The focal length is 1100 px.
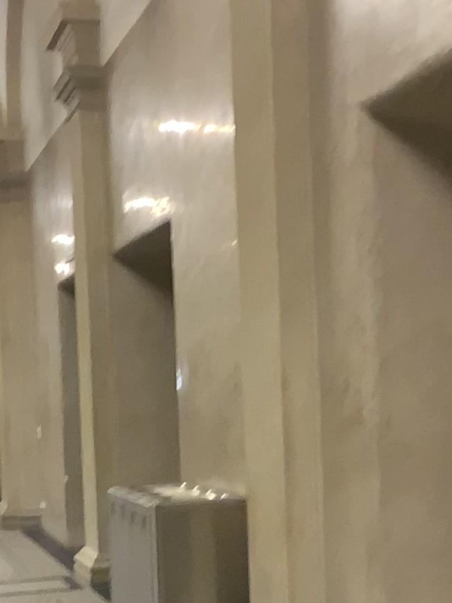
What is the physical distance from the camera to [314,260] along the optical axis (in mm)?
4955

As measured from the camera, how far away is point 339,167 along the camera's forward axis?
4.69 m

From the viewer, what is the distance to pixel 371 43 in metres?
4.44

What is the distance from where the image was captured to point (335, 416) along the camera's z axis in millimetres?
4660

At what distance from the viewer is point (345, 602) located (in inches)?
179

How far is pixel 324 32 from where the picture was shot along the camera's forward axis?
4961 millimetres
